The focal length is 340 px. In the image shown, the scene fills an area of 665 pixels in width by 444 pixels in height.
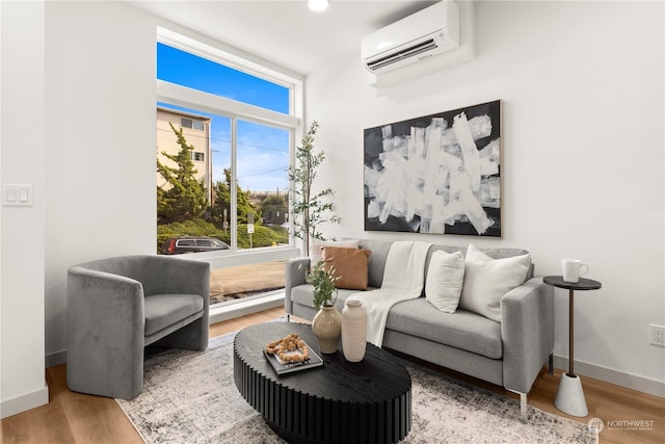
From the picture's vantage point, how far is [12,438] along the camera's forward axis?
168cm

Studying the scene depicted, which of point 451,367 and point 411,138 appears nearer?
point 451,367

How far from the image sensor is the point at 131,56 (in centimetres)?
294

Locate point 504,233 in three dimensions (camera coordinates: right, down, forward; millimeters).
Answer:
(1361, 90, 2713)

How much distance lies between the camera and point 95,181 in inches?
108

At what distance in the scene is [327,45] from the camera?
360 centimetres

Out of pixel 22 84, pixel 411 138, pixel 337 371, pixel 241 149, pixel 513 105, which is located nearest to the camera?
pixel 337 371

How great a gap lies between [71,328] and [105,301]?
323 mm

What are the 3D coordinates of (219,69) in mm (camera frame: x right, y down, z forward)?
(-1246, -1688, 3787)

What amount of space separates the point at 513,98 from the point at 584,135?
57cm

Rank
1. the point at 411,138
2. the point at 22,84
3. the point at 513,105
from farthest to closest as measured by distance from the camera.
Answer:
the point at 411,138
the point at 513,105
the point at 22,84

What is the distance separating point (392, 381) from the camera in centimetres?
150

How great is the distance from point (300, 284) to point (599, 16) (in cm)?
298

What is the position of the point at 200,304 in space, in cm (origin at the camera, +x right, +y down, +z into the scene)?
(-101, 63, 262)

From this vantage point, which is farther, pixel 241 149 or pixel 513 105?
pixel 241 149

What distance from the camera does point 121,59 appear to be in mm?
2873

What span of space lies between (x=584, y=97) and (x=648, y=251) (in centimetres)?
108

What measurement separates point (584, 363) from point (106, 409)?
3015 mm

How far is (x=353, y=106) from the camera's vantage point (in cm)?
378

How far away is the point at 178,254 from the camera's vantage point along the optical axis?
3398 mm

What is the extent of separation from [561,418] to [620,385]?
2.33 ft

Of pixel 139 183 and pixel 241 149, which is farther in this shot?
pixel 241 149

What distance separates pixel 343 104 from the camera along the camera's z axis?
3891 mm
